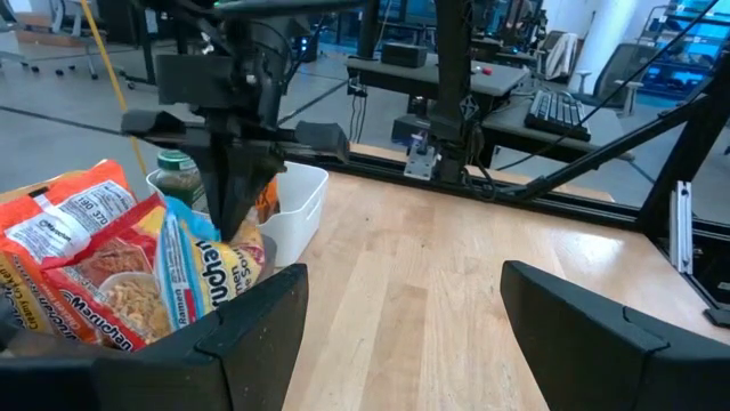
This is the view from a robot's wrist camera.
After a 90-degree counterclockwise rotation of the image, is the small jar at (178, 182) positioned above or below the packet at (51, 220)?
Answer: above
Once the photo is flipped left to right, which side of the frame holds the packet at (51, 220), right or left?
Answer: right
